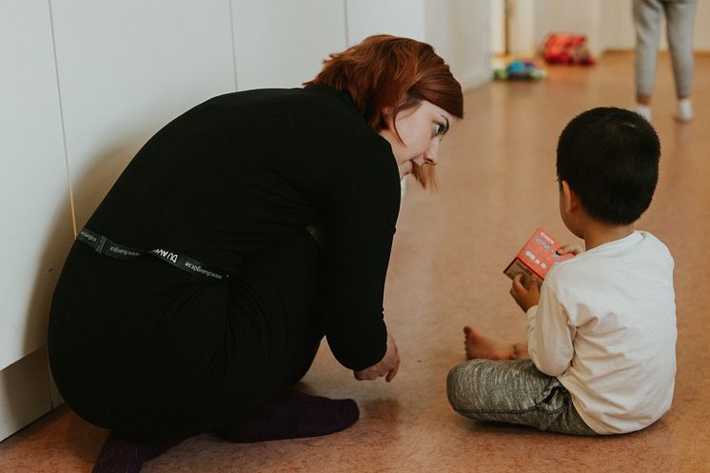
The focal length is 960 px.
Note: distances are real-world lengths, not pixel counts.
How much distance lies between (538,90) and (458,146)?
54.0 inches

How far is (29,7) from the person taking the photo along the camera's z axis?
4.58 ft

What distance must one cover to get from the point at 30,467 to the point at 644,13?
3.11m

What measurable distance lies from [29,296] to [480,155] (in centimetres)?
227

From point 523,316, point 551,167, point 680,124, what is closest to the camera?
point 523,316

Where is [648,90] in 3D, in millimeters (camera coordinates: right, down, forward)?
(1180, -585, 3861)

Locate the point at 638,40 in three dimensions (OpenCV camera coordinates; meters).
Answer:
(1.14, -0.79, 3.86)

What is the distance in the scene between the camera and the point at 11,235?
1.40 meters

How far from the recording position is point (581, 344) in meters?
1.43

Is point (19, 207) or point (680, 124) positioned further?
point (680, 124)

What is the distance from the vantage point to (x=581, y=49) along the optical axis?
5.87m

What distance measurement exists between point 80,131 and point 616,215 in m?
0.84

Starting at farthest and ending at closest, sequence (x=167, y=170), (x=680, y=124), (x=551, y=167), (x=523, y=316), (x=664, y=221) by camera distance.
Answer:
1. (x=680, y=124)
2. (x=551, y=167)
3. (x=664, y=221)
4. (x=523, y=316)
5. (x=167, y=170)

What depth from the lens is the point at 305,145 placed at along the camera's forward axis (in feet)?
4.33

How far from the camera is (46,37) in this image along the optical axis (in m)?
1.43

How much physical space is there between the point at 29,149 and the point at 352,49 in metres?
0.51

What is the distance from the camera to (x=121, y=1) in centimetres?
158

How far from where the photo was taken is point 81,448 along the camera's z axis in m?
1.51

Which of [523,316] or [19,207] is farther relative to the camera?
[523,316]

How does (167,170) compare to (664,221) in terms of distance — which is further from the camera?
(664,221)

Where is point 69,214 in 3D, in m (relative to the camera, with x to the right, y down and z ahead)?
(-0.46, -0.03, 1.53)

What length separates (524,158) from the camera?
133 inches

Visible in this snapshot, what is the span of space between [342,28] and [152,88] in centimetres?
96
